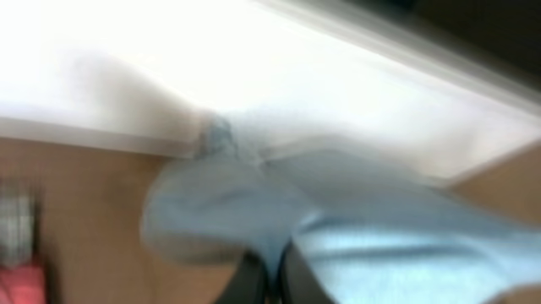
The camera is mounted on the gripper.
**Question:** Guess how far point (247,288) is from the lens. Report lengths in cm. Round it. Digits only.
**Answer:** 6

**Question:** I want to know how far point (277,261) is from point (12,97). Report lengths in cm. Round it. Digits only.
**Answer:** 44

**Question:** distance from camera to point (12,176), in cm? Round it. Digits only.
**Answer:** 37

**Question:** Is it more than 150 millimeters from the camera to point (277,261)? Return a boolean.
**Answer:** False

